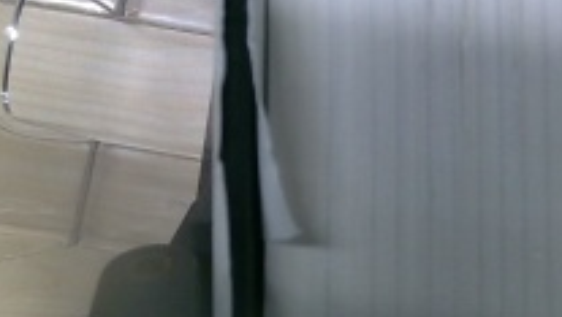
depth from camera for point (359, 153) The distance from the camera to point (359, 153) is 6.3 cm.
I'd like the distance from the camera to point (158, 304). From where the picture was taken, point (158, 304) is about 7.1 cm away.
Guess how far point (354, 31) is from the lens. From the viewpoint of this photo, point (354, 31) is 6.3 cm away.
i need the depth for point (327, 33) From the lens, point (327, 33) is about 6.4 cm away.
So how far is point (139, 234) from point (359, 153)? A string stretched from point (139, 234) to point (359, 153) would measure 21.8 cm.
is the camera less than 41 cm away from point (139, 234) yes
